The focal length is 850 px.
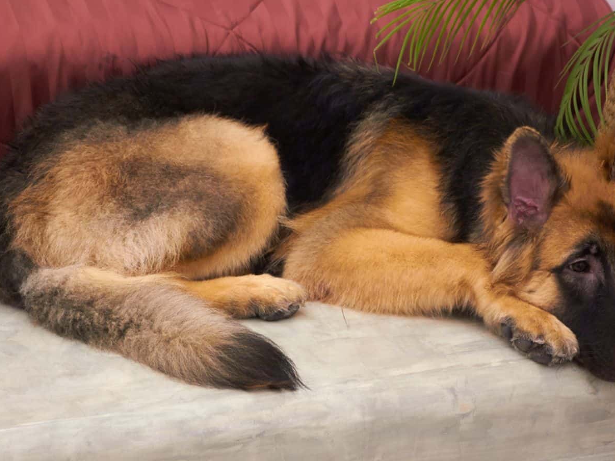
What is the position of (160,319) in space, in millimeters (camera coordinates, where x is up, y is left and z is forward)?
(-273, 451, 2637)

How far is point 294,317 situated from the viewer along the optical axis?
3.02 m

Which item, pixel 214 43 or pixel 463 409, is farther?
pixel 214 43

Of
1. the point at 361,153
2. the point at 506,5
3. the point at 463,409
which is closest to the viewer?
the point at 463,409

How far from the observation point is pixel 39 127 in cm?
315

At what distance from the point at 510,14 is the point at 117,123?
187 cm

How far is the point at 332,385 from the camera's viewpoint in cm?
261

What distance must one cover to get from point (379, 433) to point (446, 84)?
59.6 inches

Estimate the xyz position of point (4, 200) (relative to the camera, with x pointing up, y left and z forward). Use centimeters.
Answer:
(10, 103, 297)

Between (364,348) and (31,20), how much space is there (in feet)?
6.25

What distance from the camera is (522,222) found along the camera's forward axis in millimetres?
2816

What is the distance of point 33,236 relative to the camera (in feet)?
9.52

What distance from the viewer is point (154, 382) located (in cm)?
258

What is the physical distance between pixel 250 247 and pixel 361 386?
0.80 m

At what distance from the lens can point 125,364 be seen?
2.66 m

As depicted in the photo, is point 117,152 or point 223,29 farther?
point 223,29

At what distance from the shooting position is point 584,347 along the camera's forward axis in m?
2.70

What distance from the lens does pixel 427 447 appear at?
8.79 feet

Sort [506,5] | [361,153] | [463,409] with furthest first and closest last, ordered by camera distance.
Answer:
[506,5] → [361,153] → [463,409]

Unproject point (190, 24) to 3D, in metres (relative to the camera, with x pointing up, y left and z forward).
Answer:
(0.88, 0.50, 3.70)

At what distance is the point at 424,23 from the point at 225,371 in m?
1.54

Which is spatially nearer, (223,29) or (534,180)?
(534,180)

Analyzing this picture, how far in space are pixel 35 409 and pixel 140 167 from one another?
978 mm
